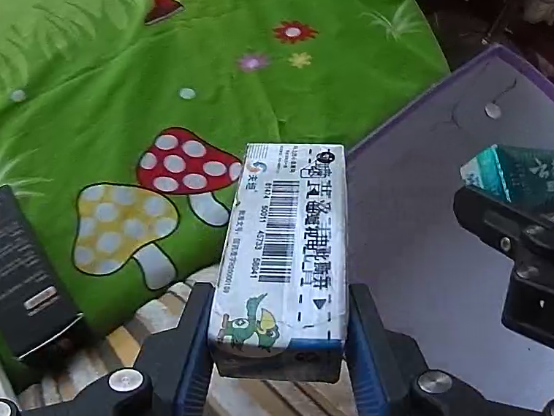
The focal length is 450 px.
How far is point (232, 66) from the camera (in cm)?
31.9
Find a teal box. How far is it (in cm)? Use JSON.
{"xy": [534, 177], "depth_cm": 16.1}
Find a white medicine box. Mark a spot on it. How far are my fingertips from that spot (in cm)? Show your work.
Where the fingertips would meet: pixel (276, 294), depth ~ 13.1 cm
White medicine box: pixel (286, 250), depth ~ 11.5 cm
Forward = object depth - fingertip depth = 11.5 - 13.1 = -1.6 cm
Right of the fingertips ~ 0.3 cm
Down from the fingertips ~ -1.6 cm
Total distance = sqrt(forward**2 + right**2 + down**2) = sqrt((-1.6)**2 + 0.3**2 + (-1.6)**2) = 2.3 cm
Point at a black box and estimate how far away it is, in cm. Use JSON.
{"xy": [15, 272], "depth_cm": 18.0}
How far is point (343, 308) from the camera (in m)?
0.104
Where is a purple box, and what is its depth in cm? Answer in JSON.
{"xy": [403, 140], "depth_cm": 34.4}
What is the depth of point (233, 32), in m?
0.339
